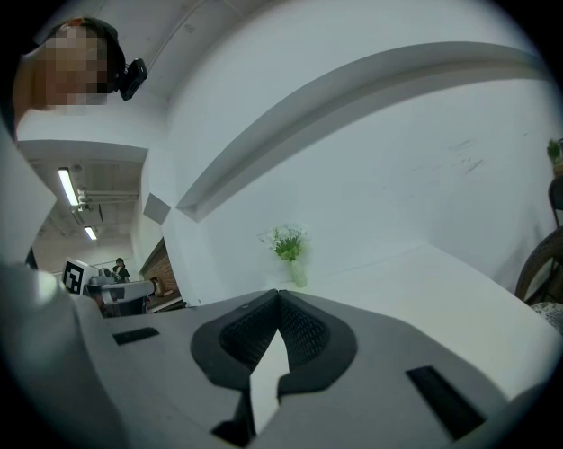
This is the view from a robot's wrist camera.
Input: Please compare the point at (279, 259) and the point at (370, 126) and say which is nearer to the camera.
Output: point at (370, 126)
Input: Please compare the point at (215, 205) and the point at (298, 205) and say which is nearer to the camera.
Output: point at (298, 205)
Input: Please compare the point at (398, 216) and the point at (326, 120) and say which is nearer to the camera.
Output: point at (398, 216)
